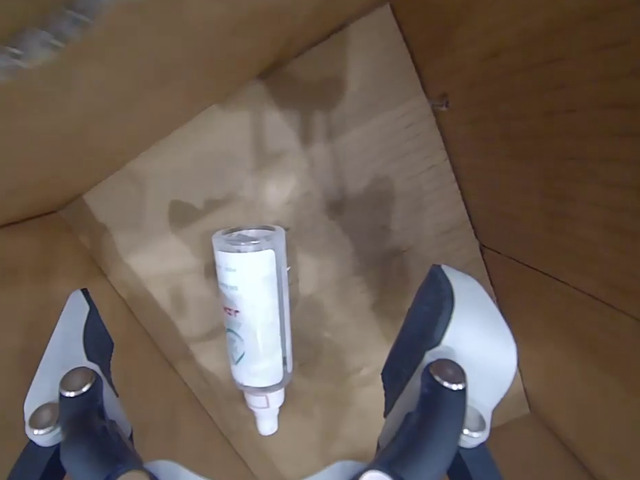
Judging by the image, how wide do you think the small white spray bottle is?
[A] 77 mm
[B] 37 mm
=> [B]
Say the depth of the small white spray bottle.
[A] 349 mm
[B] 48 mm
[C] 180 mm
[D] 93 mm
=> [C]
